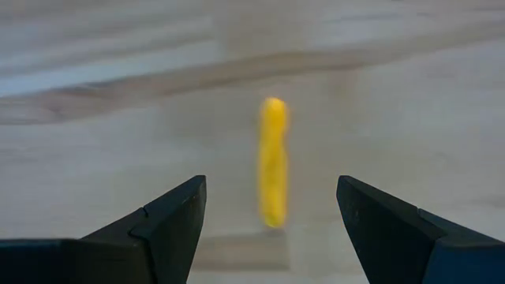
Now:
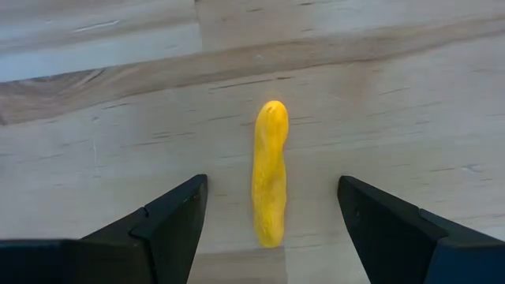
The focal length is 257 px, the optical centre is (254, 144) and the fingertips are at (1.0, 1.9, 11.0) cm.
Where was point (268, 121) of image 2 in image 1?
[270, 115]
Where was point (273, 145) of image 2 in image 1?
[274, 135]
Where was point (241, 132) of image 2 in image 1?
[249, 125]
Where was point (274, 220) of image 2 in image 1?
[277, 202]
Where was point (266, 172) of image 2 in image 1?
[268, 159]
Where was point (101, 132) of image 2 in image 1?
[133, 126]
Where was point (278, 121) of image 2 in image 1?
[279, 115]
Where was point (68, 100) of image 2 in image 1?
[110, 100]
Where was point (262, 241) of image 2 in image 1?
[266, 221]
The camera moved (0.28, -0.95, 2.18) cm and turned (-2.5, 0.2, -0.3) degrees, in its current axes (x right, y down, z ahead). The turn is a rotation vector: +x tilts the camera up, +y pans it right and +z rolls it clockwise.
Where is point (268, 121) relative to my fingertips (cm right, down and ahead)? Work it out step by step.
Same point in image 1: (270, 115)
Lens distortion: small
With the camera's turn undone = (270, 115) rotated by (2.5, -0.2, 0.3) degrees = (269, 104)
Disparity in y = 104 − 121 = -17 px
Pixels from centre = 104 − 144 = -40 px
Depth = (focal length × move down − pixels from centre × move ahead) ÷ disparity = (257 × (-0.95) − (-40) × 2.18) ÷ (-17) = (-244.15 − (-87.2)) ÷ (-17) = -156.95 ÷ (-17) = 9.2 cm
Right of the camera = (x − centre x) × depth ÷ focal length = (268 − 254) × 9.2 ÷ 257 = 0.5 cm
Down from the camera = (y − centre y) × depth ÷ focal length = (121 − 144) × 9.2 ÷ 257 = -0.8 cm
From the fingertips = (right, down, depth) − fingertips = (0.5, -0.8, 9.2) − (1.0, 1.9, 11.0) = (-0.5, -2.7, -1.8) cm
Between the fingers? no
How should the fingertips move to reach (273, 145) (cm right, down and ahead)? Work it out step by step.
Same point in image 1: (274, 135)
Lens distortion: small
With the camera's turn undone = (274, 135) rotated by (2.5, -0.2, 0.3) degrees = (273, 124)
Disparity in y = 124 − 145 = -21 px
Pixels from centre = 124 − 144 = -20 px
Depth = (focal length × move down − pixels from centre × move ahead) ÷ disparity = (257 × (-0.95) − (-20) × 2.18) ÷ (-21) = (-244.15 − (-43.6)) ÷ (-21) = -200.55 ÷ (-21) = 9.6 cm
Right of the camera = (x − centre x) × depth ÷ focal length = (273 − 254) × 9.6 ÷ 257 = 0.7 cm
Down from the camera = (y − centre y) × depth ÷ focal length = (145 − 144) × 9.6 ÷ 257 = 0.0 cm
From the fingertips = (right, down, depth) − fingertips = (0.7, 0.0, 9.6) − (1.0, 1.9, 11.0) = (-0.3, -1.9, -1.4) cm
Between the fingers? no
